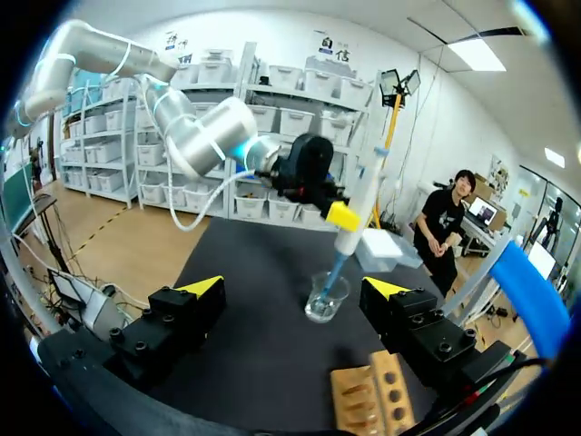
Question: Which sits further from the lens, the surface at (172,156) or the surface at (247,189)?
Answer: surface at (247,189)

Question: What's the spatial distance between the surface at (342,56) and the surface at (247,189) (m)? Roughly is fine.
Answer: 1.9

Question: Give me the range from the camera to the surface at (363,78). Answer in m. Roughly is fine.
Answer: 1.7

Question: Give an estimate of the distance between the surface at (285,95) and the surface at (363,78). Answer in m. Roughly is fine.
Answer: 1.0

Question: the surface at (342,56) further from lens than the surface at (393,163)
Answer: No.

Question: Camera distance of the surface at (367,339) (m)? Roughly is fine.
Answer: 0.3

